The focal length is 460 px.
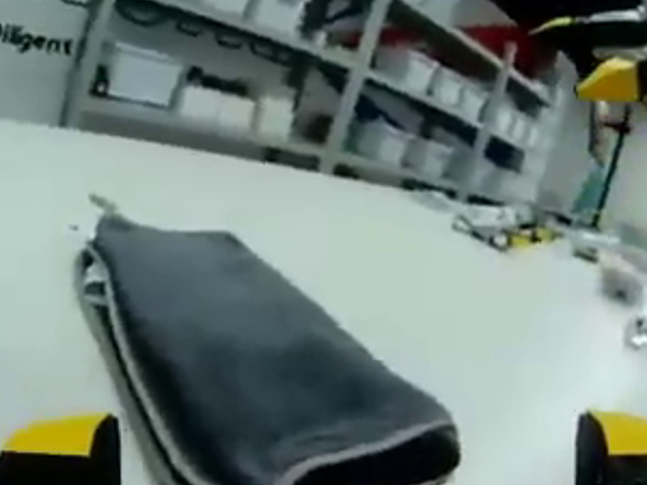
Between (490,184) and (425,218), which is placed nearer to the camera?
(425,218)

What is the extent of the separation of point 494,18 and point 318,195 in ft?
14.663

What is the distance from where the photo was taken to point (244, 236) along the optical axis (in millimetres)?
613

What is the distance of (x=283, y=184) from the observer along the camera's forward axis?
105.8 centimetres

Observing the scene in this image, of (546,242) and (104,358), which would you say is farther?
(546,242)

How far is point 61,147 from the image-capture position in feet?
2.453

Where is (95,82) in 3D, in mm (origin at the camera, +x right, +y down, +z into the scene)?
(-1282, -872, 2221)

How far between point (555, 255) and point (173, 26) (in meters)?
2.556

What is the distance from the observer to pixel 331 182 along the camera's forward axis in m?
1.304

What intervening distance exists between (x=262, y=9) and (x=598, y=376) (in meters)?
2.419

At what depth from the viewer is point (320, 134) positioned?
3.573 meters

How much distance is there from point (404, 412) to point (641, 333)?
2.104 ft

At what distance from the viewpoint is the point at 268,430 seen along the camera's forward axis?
0.222 meters

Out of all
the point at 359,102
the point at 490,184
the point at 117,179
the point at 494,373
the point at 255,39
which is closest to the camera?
the point at 494,373

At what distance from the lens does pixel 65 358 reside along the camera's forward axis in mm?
259

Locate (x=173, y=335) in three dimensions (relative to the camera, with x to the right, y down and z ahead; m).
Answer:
(-0.099, 0.062, 0.287)

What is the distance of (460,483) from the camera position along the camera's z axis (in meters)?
0.265

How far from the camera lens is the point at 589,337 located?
2.102ft

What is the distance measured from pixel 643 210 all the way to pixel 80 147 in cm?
587.6

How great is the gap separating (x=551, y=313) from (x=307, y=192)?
59.8 centimetres

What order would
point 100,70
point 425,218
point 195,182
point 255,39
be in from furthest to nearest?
point 255,39
point 100,70
point 425,218
point 195,182

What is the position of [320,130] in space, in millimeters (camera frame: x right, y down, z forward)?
(-30, -898, 3602)
